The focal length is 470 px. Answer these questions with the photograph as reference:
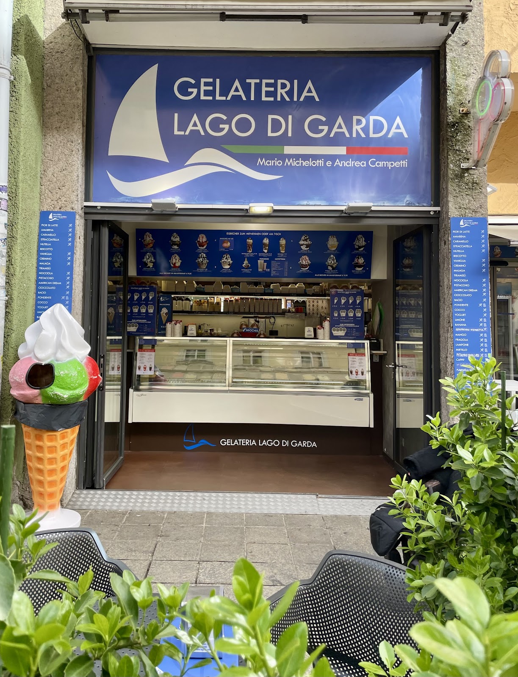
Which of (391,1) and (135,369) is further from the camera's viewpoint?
(135,369)

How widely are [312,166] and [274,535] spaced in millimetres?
3094

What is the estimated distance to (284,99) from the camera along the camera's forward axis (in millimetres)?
4184

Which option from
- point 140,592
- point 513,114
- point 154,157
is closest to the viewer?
point 140,592

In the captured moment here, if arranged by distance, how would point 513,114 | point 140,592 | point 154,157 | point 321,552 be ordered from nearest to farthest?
point 140,592
point 321,552
point 154,157
point 513,114

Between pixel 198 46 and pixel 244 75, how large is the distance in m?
0.46

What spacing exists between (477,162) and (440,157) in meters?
0.34

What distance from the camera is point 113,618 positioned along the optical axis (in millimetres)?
598

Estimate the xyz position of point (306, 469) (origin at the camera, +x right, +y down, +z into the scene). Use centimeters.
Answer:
(54, 148, 533)

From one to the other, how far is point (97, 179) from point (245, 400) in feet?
9.85

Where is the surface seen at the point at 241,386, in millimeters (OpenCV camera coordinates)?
(-222, 595, 5879)

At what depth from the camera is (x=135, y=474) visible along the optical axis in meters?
4.96

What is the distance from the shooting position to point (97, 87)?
13.6 ft

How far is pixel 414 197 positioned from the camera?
4188 mm

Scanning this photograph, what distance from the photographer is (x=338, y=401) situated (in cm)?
573

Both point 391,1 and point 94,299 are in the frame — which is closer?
point 391,1

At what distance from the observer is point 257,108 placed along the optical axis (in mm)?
4184

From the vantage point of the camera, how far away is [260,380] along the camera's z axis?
19.5ft

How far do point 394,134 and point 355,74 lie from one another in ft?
2.11

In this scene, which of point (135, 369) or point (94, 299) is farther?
point (135, 369)

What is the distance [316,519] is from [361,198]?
2767mm

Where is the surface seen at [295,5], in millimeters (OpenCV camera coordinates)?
(267, -2468, 3486)

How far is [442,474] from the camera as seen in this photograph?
220 cm
